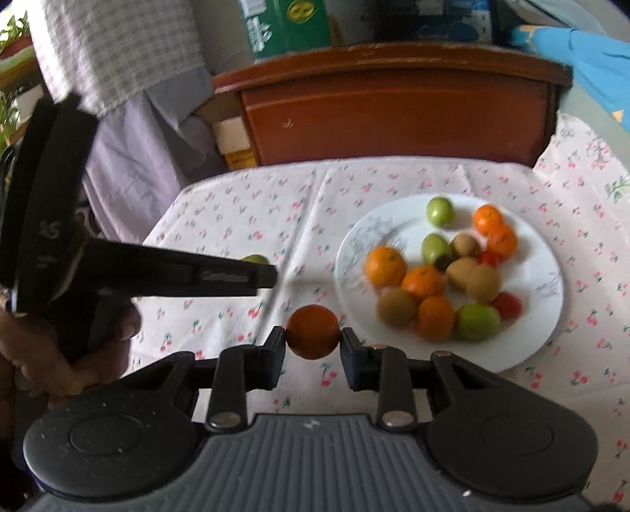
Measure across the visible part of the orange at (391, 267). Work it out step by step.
Actual size ≈ 3.4 cm
Edges: (364, 267), (406, 267)
Apparent size = 406 - 364 = 42 px
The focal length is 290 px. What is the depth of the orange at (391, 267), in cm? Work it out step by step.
Depth = focal length × actual size / apparent size = 290 × 3.4 / 42 = 23.5 cm
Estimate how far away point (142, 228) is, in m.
0.617
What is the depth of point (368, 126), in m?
0.362
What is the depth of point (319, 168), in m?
0.407
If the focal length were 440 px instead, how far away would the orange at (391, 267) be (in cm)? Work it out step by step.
Depth = focal length × actual size / apparent size = 440 × 3.4 / 42 = 35.6 cm
